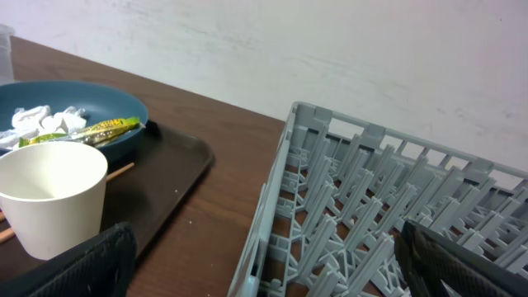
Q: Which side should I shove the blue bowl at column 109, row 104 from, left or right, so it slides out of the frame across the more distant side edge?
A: left
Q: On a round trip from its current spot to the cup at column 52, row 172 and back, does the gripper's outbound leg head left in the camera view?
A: yes
